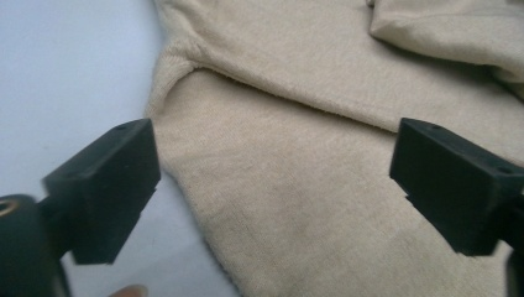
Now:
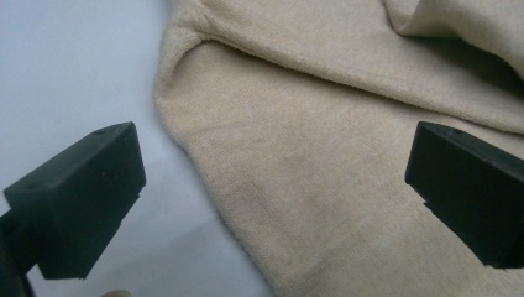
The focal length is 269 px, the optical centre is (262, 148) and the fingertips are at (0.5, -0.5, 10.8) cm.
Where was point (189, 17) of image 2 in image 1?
[182, 47]
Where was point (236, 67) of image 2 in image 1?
[227, 95]
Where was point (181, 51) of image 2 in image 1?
[173, 79]
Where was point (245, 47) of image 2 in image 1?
[236, 76]
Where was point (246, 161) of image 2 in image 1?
[236, 190]
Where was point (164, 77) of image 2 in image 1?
[156, 104]
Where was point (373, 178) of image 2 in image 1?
[362, 207]
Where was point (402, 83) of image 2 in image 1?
[388, 113]
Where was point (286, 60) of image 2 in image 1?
[276, 88]
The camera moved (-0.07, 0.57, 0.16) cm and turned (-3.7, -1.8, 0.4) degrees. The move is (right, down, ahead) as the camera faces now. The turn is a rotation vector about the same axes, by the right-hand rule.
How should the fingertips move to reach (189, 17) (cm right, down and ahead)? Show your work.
Same point in image 1: (182, 47)
Lens distortion: small
Corrected for the turn = (182, 47) rotated by (3.7, 1.8, -0.4) degrees = (188, 28)
Disparity in y = 28 - 17 = 11 px
Pixels from centre = 28 - 148 = -120 px
Depth = (focal length * move down - pixels from centre * move ahead) / disparity = (269 * 0.57 - (-120) * 0.16) / 11 = (153.33 - (-19.2)) / 11 = 172.53 / 11 = 15.7 cm
Right of the camera = (x - centre x) * depth / focal length = (189 - 262) * 15.7 / 269 = -4.3 cm
Down from the camera = (y - centre y) * depth / focal length = (17 - 148) * 15.7 / 269 = -7.6 cm
From the fingertips = (right, down, depth) - fingertips = (-4.3, -7.6, 15.7) - (0.5, -0.5, 10.8) = (-4.8, -7.1, 4.9) cm
Between the fingers? no
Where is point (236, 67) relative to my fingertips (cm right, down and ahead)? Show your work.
Same point in image 1: (227, 95)
Lens distortion: small
Corrected for the turn = (227, 95) rotated by (3.7, 1.8, -0.4) degrees = (235, 77)
Disparity in y = 77 - 67 = 10 px
Pixels from centre = 77 - 148 = -71 px
Depth = (focal length * move down - pixels from centre * move ahead) / disparity = (269 * 0.57 - (-71) * 0.16) / 10 = (153.33 - (-11.36)) / 10 = 164.69 / 10 = 16.5 cm
Right of the camera = (x - centre x) * depth / focal length = (236 - 262) * 16.5 / 269 = -1.6 cm
Down from the camera = (y - centre y) * depth / focal length = (67 - 148) * 16.5 / 269 = -5.0 cm
From the fingertips = (right, down, depth) - fingertips = (-1.6, -5.0, 16.5) - (0.5, -0.5, 10.8) = (-2.1, -4.5, 5.7) cm
Between the fingers? no
